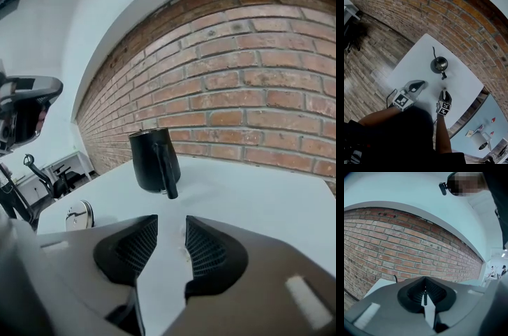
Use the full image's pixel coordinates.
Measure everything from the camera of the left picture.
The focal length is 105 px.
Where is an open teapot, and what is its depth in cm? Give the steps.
Location: (153, 169)
Edges: (149, 129), (161, 192)
Apparent size = sqrt((161 - 149)**2 + (192 - 129)**2) = 64 px
Physical size ~ 15.0 cm
Depth = focal length * physical size / apparent size = 105 * 15.0 / 64 = 24.6 cm
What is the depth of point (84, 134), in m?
1.60
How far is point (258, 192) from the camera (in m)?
0.20
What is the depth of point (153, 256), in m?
0.13
